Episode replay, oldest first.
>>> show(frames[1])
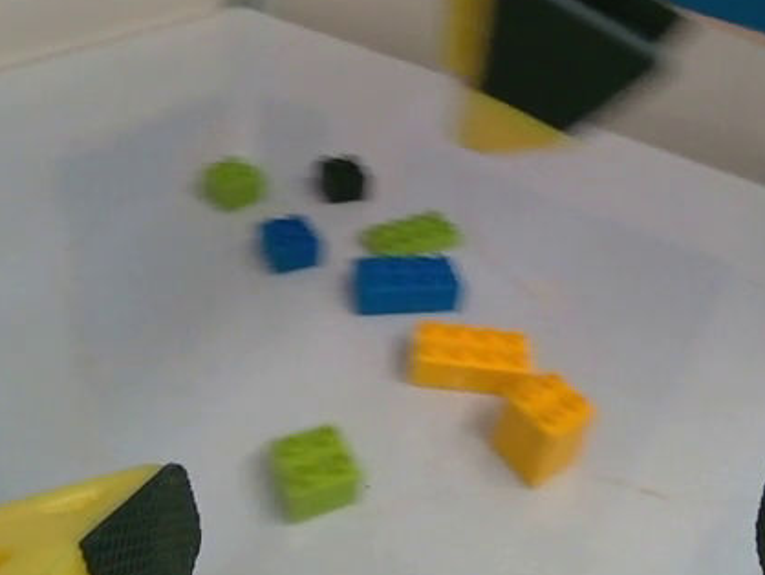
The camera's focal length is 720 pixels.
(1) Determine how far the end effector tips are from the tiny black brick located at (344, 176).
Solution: 43.5 centimeters away.
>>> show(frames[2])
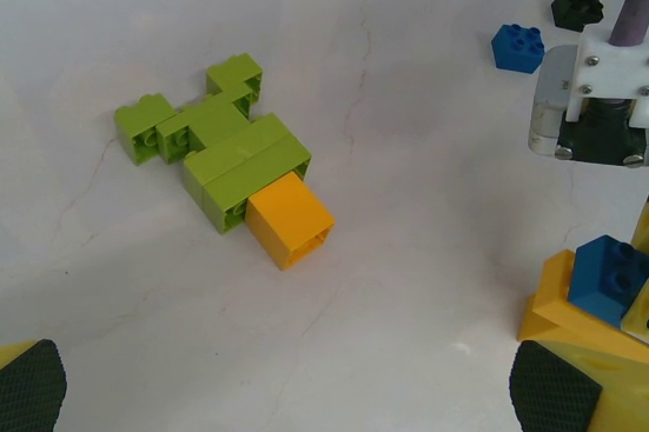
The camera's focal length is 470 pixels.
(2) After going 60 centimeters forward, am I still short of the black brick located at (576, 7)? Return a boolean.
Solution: false
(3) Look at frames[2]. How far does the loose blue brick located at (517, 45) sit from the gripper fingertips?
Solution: Around 36.5 centimeters to the loose blue brick located at (517, 45).
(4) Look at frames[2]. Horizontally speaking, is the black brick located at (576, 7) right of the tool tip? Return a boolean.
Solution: true
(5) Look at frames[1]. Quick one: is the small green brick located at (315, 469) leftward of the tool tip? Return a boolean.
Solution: true
